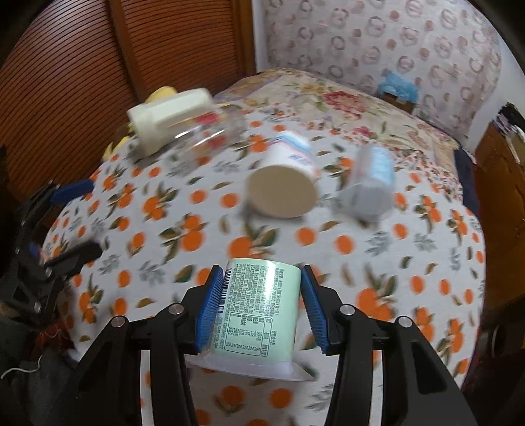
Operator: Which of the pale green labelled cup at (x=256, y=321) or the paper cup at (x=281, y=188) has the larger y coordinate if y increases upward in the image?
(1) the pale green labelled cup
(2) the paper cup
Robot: 2
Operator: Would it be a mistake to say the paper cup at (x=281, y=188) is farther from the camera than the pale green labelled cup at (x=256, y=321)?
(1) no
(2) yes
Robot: 1
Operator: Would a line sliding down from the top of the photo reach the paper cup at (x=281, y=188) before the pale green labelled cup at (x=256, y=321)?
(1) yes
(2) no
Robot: 1
